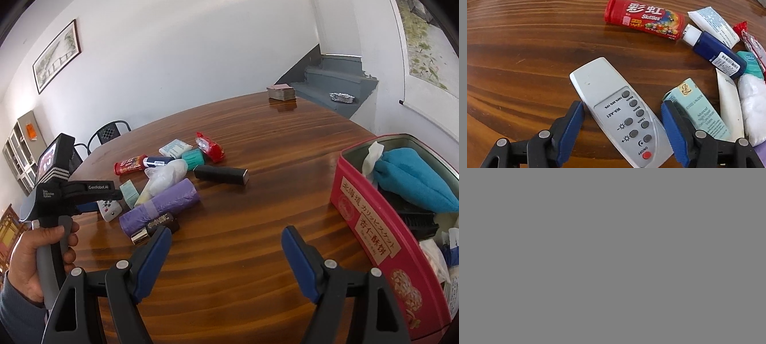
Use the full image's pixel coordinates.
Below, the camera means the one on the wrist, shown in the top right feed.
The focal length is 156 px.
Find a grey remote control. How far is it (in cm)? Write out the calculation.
Pixel: (620, 115)
Edge pixels: (602, 130), (642, 98)
Span in the image = sqrt((642 - 602)^2 + (130 - 98)^2) = 51 px
Real span: about 4.0 cm
Depth = focal length * real span / span in the image = 156 * 4.0 / 51 = 12.2 cm
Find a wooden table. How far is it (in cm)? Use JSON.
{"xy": [522, 46], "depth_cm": 15.6}
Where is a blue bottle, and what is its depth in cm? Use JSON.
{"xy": [715, 51], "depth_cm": 14.9}
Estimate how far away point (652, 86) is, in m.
0.145
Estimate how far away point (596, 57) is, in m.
0.158
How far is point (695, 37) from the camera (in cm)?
15.9
